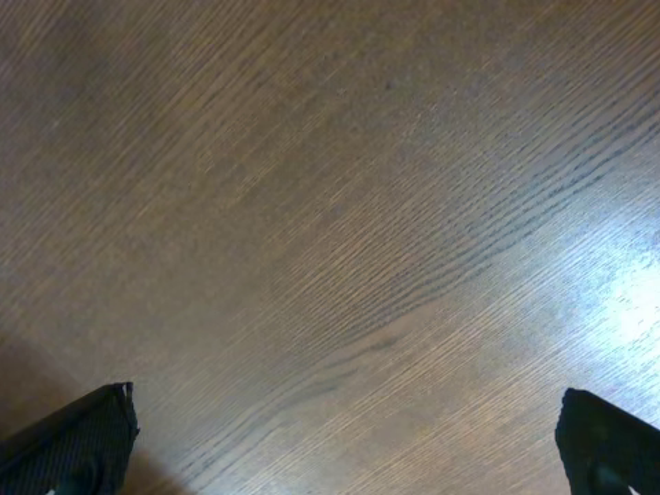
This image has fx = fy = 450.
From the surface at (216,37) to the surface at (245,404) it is 0.236 m.
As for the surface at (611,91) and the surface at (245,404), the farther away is the surface at (245,404).
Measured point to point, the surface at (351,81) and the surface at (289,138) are 0.046 m apart.
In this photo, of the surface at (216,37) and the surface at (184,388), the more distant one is the surface at (184,388).
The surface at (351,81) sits 0.242 m from the camera.
